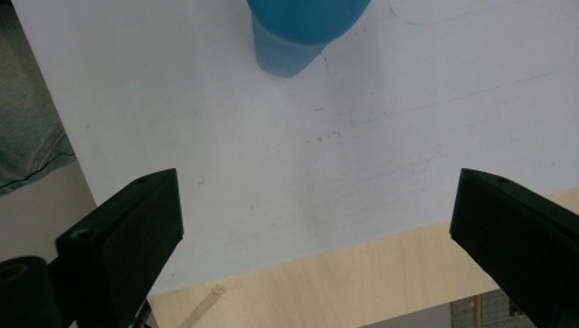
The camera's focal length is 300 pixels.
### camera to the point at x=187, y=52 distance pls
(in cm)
Approximately 25.2 cm

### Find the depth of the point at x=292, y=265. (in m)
Approximately 0.307 m

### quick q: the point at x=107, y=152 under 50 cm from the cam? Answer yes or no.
Yes

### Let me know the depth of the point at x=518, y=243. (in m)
Approximately 0.072 m

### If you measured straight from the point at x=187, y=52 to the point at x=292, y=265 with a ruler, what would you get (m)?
Approximately 0.226 m

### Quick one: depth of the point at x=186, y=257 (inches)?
Approximately 11.4 in

